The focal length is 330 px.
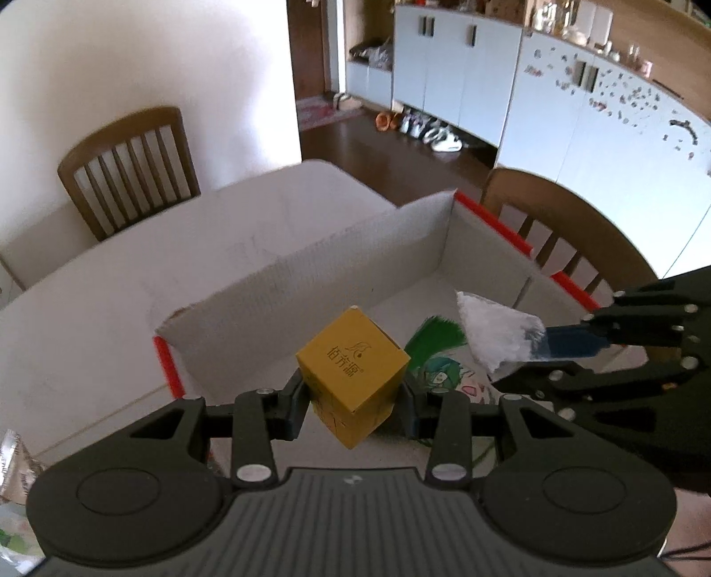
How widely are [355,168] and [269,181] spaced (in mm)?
1603

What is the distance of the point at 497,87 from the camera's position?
151.9cm

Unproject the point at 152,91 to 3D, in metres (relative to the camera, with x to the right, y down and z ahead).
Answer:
(-0.649, -0.658, 0.766)

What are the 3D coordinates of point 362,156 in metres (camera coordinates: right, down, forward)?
(0.057, -0.922, 2.058)

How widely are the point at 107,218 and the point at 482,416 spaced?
1254 mm

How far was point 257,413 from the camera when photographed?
0.277ft

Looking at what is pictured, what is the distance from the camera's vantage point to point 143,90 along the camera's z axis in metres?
0.74

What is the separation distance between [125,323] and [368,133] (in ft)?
7.75

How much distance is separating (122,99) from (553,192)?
118.0 cm

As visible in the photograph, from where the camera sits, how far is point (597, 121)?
1140mm

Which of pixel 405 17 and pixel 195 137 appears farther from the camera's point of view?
pixel 405 17

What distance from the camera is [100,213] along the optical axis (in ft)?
2.89

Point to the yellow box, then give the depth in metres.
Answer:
(353,370), 0.102 metres

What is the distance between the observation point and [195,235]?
1.363ft

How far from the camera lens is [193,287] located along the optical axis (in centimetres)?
35.9

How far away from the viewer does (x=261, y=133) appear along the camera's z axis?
3.723 feet

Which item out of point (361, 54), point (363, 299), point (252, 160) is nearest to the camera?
point (363, 299)

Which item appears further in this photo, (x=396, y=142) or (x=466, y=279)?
(x=396, y=142)
